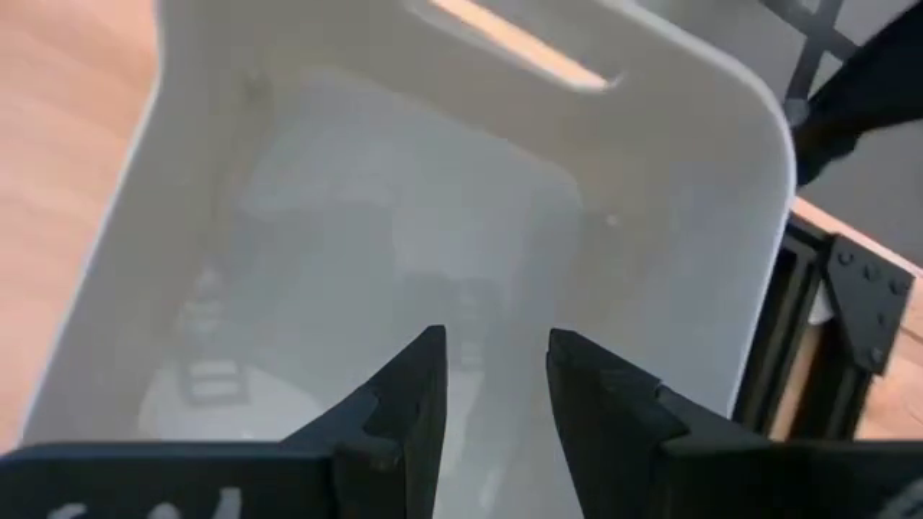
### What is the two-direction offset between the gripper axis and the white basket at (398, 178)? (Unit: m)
Move the gripper 0.033m to the left and 0.024m up.

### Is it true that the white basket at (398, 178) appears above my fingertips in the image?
Yes.

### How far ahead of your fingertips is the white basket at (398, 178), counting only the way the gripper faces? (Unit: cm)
7.9cm forward.

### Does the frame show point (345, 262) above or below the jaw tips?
Point (345, 262) appears above the jaw tips in the frame.

